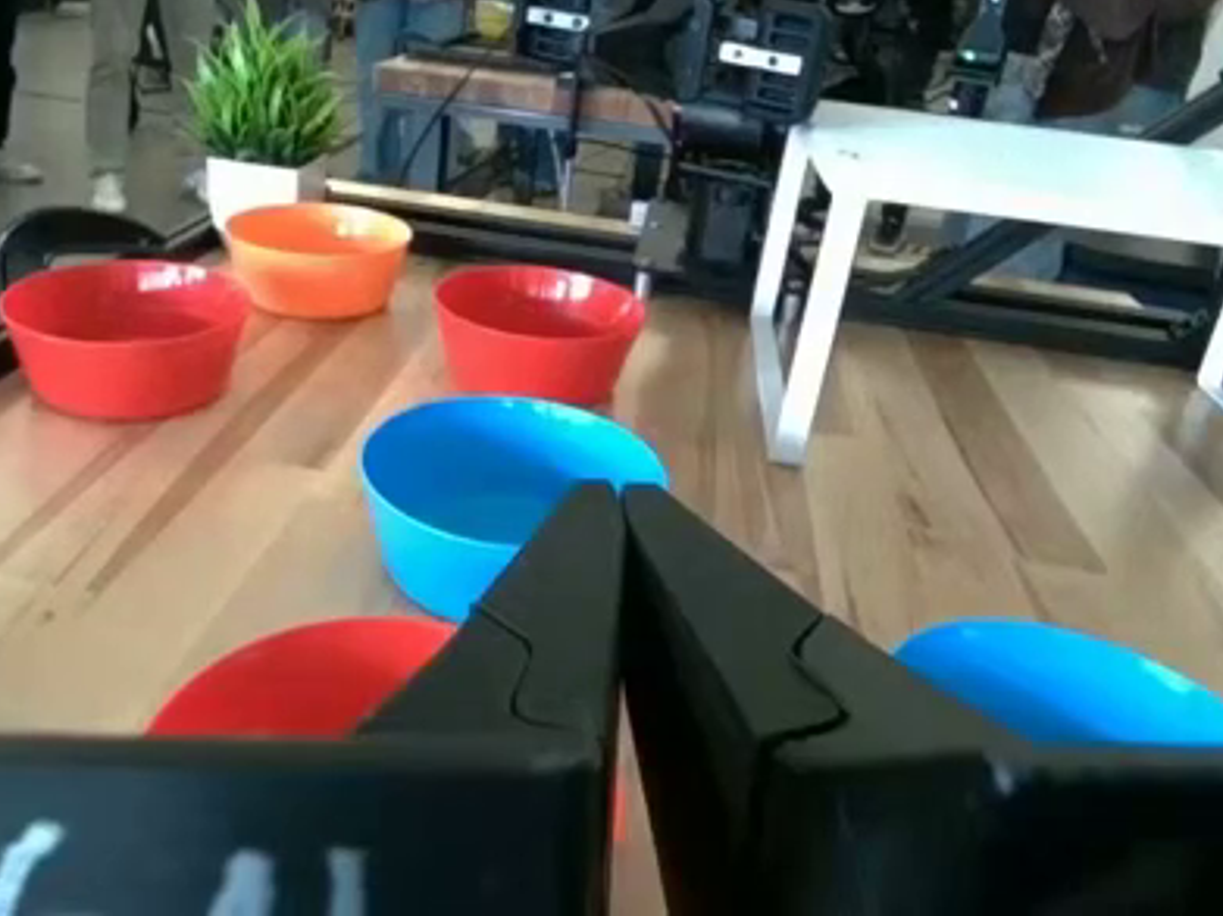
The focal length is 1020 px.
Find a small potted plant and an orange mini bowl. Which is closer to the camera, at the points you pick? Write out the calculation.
Small potted plant: pixel (264, 89), depth ≈ 70.5 cm
Orange mini bowl: pixel (314, 276), depth ≈ 62.7 cm
Depths: 62.7 < 70.5
Closer: orange mini bowl
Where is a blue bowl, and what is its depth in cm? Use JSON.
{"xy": [473, 464], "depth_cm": 45.4}
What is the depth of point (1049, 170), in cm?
51.9
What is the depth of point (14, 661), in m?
0.338
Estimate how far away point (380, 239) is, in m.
0.678
